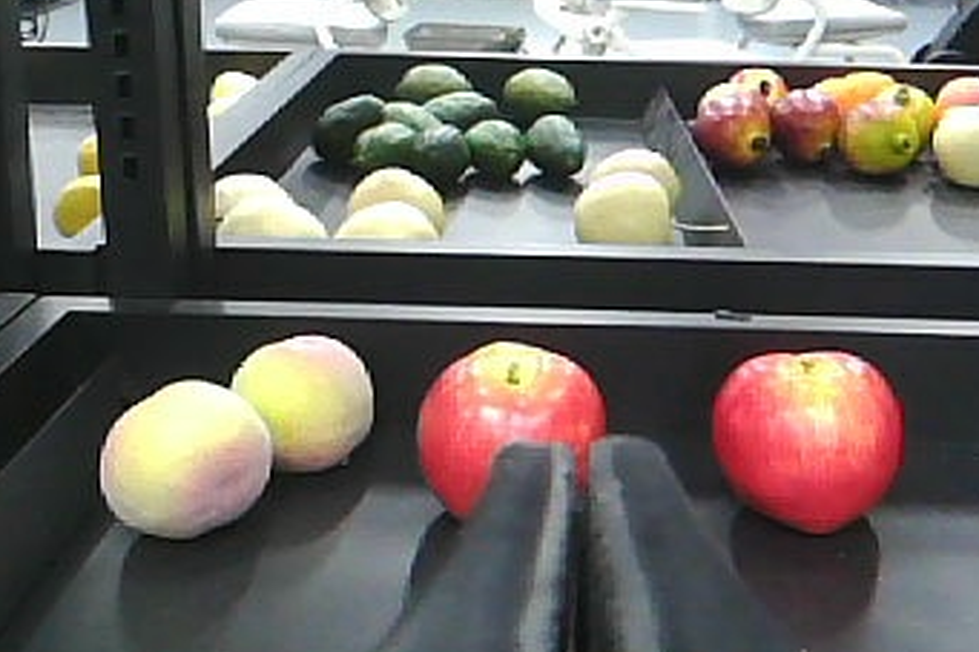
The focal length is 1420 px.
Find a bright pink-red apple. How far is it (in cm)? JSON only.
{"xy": [802, 423], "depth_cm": 70.2}
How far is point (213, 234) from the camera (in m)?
0.927
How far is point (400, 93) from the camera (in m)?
1.519
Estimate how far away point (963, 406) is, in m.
0.831
